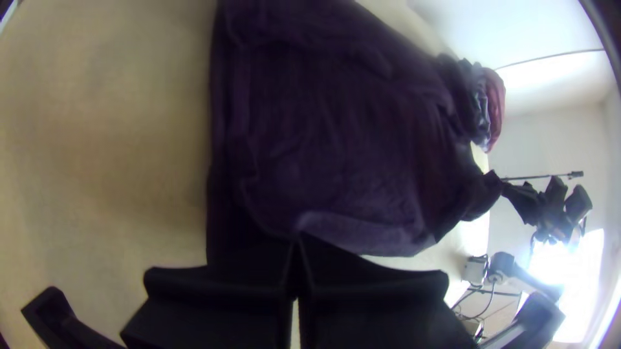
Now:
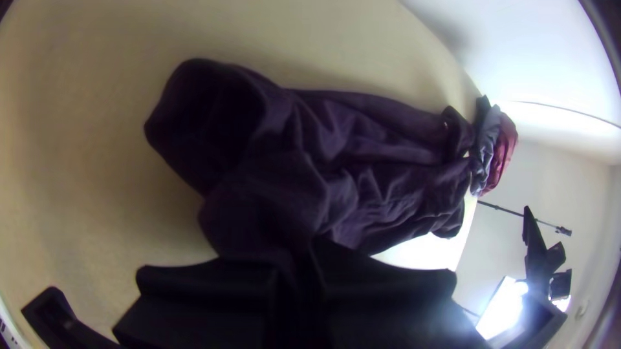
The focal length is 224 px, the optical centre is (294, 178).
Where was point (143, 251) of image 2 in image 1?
[170, 104]
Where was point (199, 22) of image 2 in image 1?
out of view
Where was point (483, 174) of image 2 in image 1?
[485, 124]
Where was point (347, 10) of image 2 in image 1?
out of view
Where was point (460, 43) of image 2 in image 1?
[430, 19]
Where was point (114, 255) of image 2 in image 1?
[129, 111]
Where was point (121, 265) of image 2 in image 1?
[134, 125]
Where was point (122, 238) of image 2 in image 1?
[149, 88]
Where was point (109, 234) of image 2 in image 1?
[134, 85]
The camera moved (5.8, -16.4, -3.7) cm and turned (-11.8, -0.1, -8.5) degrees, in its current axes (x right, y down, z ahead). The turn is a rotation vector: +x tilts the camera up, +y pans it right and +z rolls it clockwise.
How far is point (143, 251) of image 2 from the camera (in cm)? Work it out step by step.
Same point in image 1: (170, 104)
Lens distortion: too large to triangulate
Depth by eye ≈ 16.4 cm
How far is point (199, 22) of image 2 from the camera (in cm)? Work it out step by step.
Same point in image 1: out of view, so can't triangulate
Depth by eye ≈ 14.9 cm
